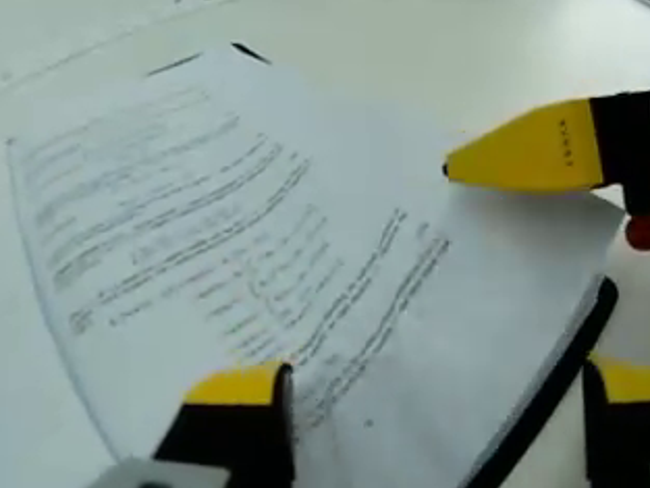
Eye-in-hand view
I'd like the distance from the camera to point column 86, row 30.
36.2 centimetres
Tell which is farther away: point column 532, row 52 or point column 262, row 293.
point column 532, row 52
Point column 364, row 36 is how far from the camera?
33.8 centimetres
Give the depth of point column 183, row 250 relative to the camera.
18.1 centimetres
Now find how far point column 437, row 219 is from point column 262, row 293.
8.1 centimetres
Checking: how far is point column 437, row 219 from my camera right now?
18.5 centimetres
